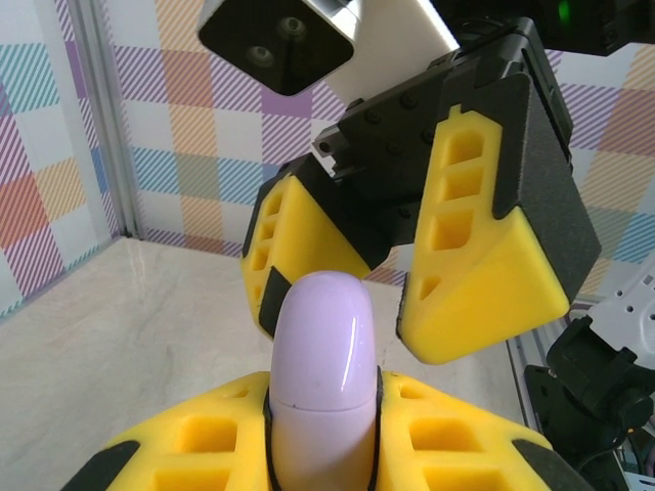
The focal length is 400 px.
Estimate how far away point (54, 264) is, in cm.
68.3
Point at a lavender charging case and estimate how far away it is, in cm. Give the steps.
Position in the image: (320, 378)
Edges: (270, 381), (377, 381)
Size in the image = 377 − 270 = 107 px
True size ≈ 1.9 cm
Distance = focal length × true size ÷ size in the image = 400 × 1.9 ÷ 107 = 7.1 cm
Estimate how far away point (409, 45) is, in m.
0.140
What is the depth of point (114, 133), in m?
0.735
